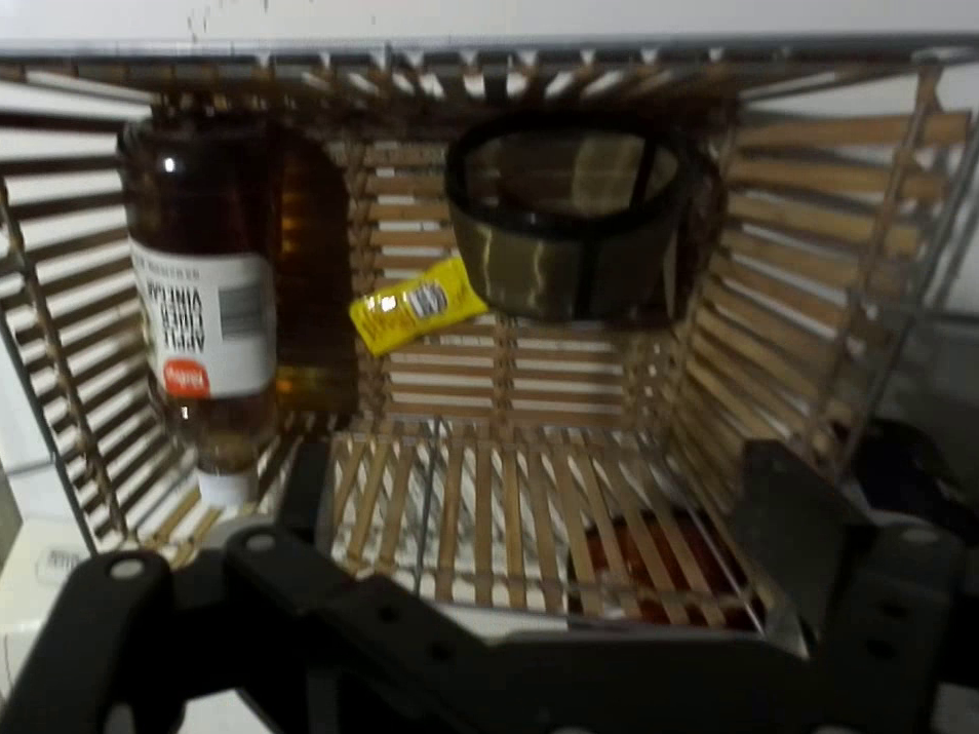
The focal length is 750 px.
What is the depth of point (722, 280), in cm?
35.9
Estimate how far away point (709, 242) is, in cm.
35.1
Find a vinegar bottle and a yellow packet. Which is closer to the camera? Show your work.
Vinegar bottle: at (206, 317), depth ≈ 34.2 cm
Yellow packet: at (417, 304), depth ≈ 40.3 cm
Compare the depths: 34.2 < 40.3
Closer to the camera: vinegar bottle
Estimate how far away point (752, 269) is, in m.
0.334
